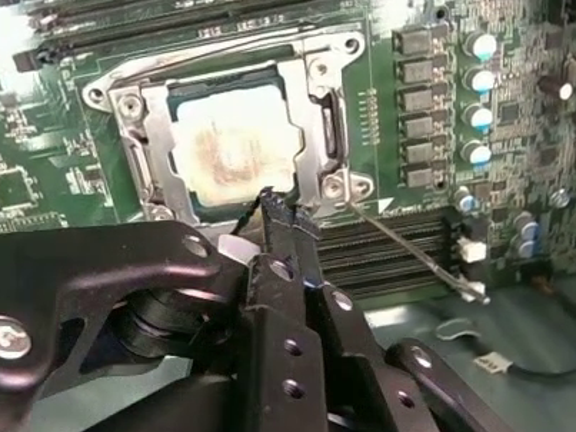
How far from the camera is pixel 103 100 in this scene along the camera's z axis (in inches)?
8.13

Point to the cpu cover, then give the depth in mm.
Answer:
(152, 136), 209 mm

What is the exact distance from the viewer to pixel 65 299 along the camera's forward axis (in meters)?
0.080

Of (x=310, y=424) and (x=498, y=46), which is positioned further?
(x=498, y=46)

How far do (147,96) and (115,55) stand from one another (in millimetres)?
18

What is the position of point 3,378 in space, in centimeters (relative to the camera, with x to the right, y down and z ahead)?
(-3.3, 1.8, 6.1)

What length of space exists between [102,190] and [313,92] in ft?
0.299

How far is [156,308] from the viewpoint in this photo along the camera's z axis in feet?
0.337

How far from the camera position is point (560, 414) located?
20.6cm

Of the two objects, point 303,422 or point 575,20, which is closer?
point 303,422

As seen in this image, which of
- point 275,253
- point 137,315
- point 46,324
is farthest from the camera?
point 275,253

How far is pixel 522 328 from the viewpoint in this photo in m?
0.244

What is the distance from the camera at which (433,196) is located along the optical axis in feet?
0.791

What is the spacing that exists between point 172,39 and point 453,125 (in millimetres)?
111

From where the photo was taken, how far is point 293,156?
21.9 centimetres

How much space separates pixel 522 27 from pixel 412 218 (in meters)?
0.080

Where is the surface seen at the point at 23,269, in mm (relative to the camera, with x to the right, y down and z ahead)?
(-38, 8, 78)

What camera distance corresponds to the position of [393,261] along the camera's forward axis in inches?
9.90

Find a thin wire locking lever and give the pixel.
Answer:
(409,249)
